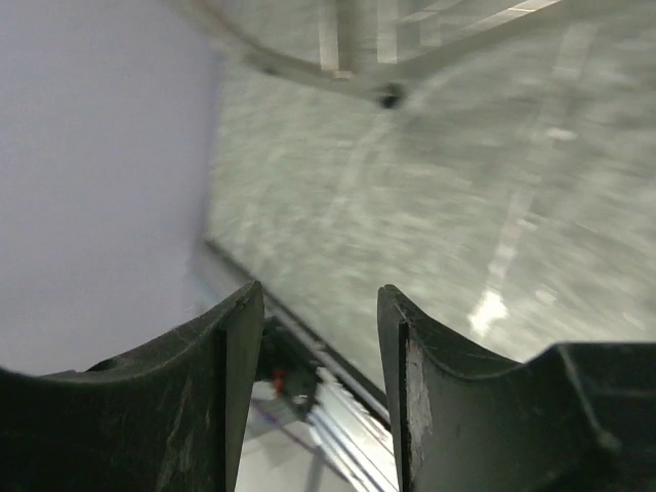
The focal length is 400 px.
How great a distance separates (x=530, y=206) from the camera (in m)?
0.266

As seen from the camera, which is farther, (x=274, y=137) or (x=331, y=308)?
(x=274, y=137)

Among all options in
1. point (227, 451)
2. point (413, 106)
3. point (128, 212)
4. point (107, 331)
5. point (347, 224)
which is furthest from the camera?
point (107, 331)

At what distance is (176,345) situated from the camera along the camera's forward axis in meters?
0.093

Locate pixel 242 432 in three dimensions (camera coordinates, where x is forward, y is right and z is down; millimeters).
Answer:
(113, -26, 53)

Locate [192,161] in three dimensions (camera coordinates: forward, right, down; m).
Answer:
(0.670, -0.239, -0.136)

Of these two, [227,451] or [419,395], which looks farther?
[227,451]

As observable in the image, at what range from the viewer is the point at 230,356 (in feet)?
0.334

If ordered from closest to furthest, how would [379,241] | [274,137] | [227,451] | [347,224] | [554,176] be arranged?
1. [227,451]
2. [554,176]
3. [379,241]
4. [347,224]
5. [274,137]

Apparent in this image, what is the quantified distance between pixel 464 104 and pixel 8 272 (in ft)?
2.097

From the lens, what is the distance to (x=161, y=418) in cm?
6.2

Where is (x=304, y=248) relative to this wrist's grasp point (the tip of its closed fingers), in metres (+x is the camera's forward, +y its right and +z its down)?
(0.318, -0.033, -0.010)

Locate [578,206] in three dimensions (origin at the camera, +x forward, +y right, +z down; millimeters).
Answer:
(244, 148, -22)

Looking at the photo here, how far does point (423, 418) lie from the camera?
2.83 inches

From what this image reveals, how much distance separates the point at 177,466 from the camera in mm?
70

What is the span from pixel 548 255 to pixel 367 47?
0.246 metres

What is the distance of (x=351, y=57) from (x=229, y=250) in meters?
0.354

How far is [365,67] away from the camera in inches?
14.81

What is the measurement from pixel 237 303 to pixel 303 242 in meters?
0.342

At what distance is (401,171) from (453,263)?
0.093m

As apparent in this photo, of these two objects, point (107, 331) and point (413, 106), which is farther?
point (107, 331)

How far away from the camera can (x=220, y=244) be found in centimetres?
64.6

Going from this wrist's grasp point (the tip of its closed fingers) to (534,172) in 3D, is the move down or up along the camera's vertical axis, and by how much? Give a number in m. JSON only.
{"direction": "up", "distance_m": 0.063}

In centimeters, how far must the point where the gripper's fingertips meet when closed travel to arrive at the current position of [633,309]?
18.8

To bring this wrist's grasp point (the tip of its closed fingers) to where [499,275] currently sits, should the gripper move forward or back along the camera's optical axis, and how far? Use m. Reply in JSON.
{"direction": "forward", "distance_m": 0.136}

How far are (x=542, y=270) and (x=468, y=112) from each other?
0.411 ft

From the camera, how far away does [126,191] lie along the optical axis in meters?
0.624
